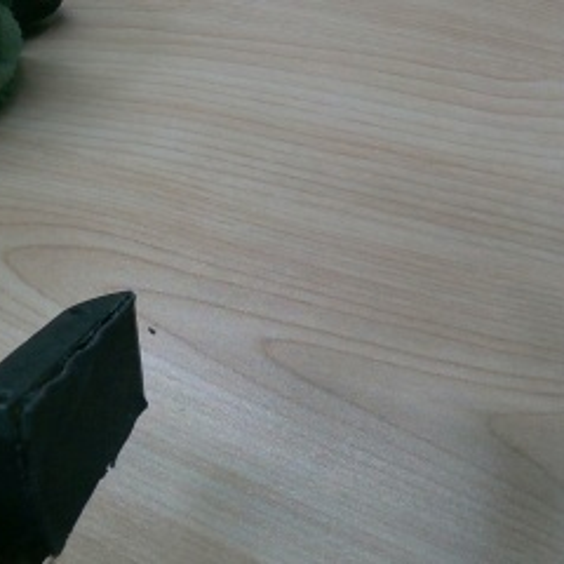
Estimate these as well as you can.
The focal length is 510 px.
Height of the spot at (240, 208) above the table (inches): 0
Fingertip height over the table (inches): 1
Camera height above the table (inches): 5
